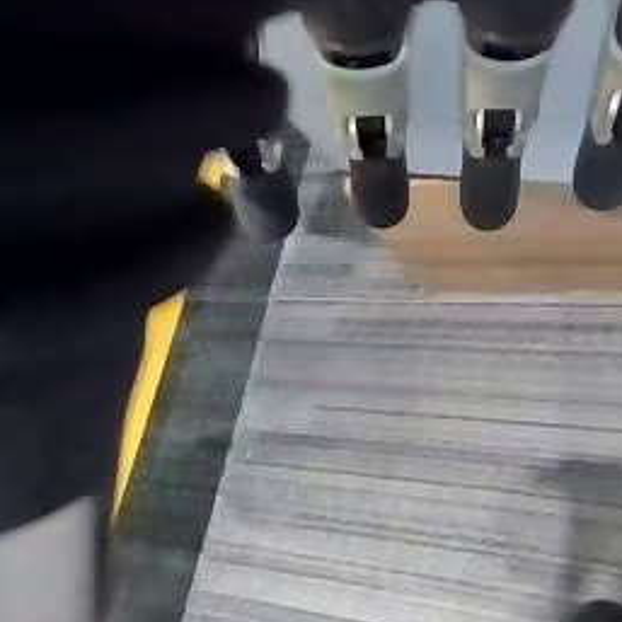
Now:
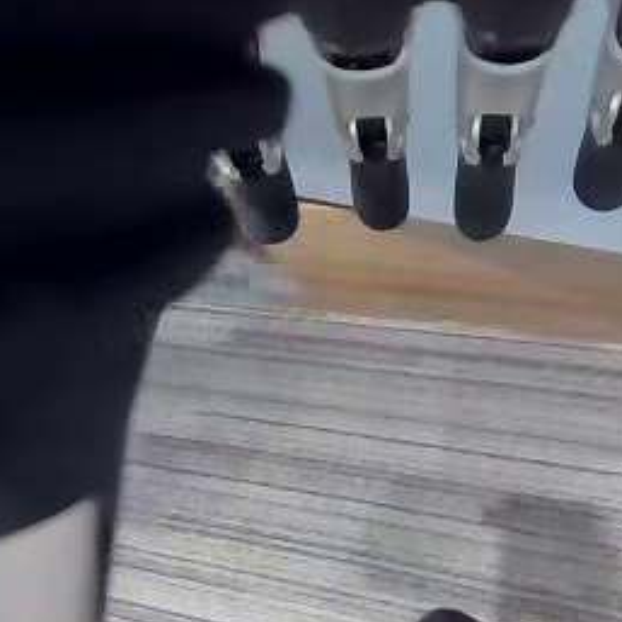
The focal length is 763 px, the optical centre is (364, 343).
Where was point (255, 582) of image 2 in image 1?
[391, 578]
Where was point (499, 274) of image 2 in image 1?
out of view
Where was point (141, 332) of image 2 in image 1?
on the gripper
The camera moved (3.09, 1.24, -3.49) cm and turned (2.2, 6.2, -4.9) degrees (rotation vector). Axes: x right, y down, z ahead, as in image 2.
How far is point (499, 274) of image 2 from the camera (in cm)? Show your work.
In image 1: out of view, so can't triangulate
Depth by eye ≈ 57.1 cm
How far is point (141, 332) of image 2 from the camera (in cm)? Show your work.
In image 1: it moves with the camera, so can't triangulate
Depth by eye ≈ 6.4 cm
